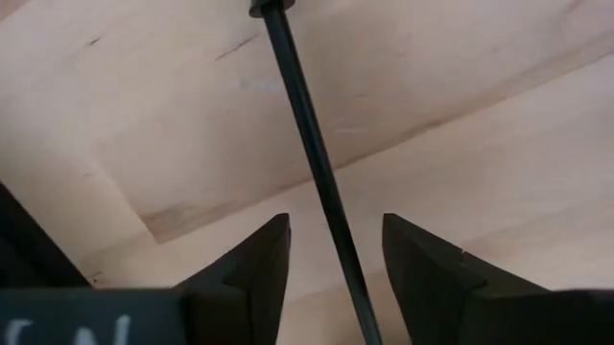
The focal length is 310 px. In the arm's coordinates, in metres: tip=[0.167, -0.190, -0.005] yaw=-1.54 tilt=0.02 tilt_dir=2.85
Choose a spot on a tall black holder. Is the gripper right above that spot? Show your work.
Tall black holder: pixel (297, 95)
Going straight down, the gripper lands at: (338, 229)
Gap right in the image ≈ -0.014 m
Gap up in the image ≈ 0.047 m
Image right, in the arm's axes = (cos(yaw), sin(yaw)) = (cos(-1.54), sin(-1.54)) = (0.031, -1.000)
Image up, in the arm's axes = (-sin(yaw), cos(yaw)) = (1.000, 0.031)
Move = gap right × image right + gap up × image up = -0.014 × (0.031, -1.000) + 0.047 × (1.000, 0.031) = (0.047, 0.015) m
Goal = tip + move = (0.167, -0.190) + (0.047, 0.015) = (0.214, -0.175) m
Distance to move = √(0.047² + 0.015²) = 0.049 m
Lined up (within 0.02 m)? 0.049 ≥ 0.02, so no
